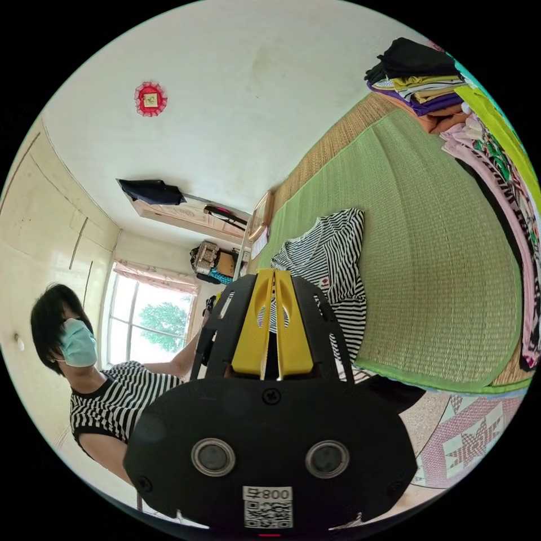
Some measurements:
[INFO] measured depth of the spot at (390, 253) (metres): 0.308
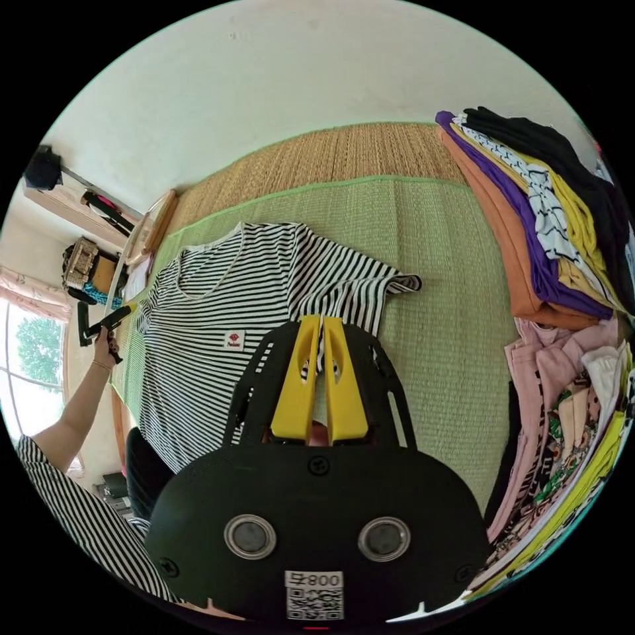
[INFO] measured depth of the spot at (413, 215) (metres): 0.270
